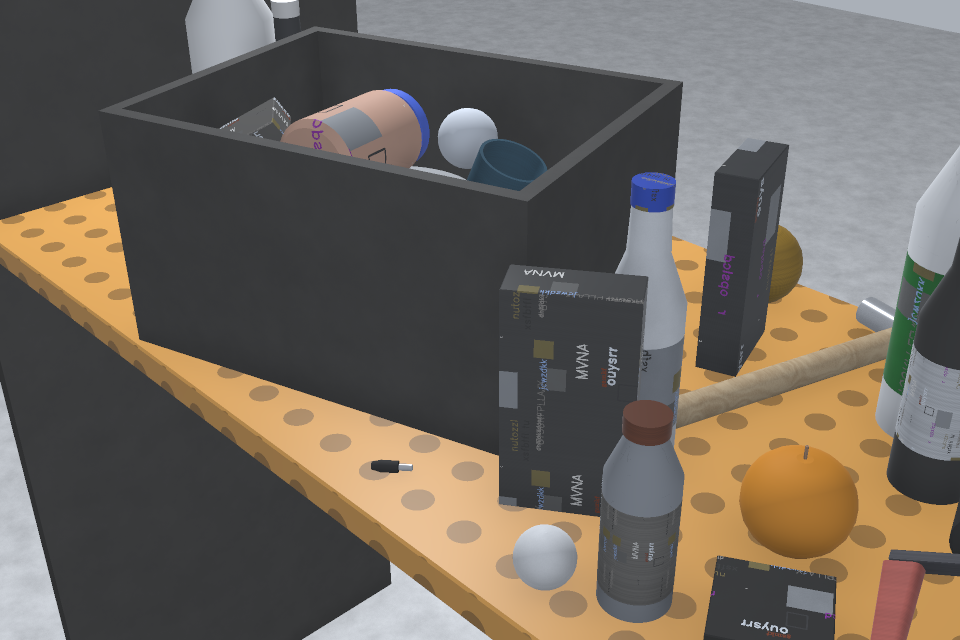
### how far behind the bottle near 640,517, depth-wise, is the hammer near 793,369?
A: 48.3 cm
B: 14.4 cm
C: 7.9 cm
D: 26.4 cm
D

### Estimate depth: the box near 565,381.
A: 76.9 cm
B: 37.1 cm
A

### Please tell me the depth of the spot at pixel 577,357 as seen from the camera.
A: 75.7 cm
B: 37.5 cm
A

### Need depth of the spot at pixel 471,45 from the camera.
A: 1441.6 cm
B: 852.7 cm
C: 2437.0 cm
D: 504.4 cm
D

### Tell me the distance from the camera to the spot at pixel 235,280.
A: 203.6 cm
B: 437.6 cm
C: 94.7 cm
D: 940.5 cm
C

